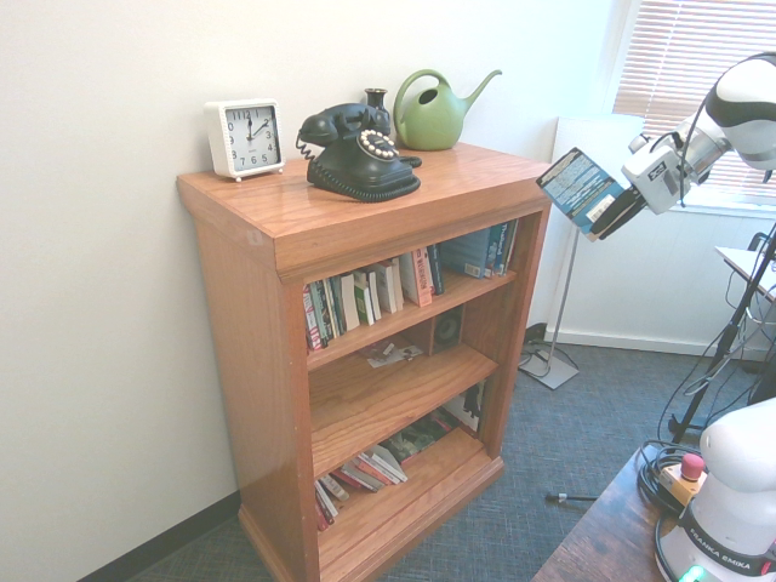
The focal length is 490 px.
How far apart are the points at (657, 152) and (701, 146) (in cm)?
8.4
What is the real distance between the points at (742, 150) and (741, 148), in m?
0.007
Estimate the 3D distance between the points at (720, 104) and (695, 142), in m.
0.098
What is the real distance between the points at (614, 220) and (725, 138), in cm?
20.1
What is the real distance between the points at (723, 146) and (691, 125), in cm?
5.9
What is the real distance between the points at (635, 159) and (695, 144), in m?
0.102
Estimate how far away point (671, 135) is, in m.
0.771
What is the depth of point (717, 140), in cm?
78.2
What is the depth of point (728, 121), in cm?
68.9
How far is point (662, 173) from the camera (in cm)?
81.6
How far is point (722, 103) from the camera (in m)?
0.695
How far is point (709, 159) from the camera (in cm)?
80.0
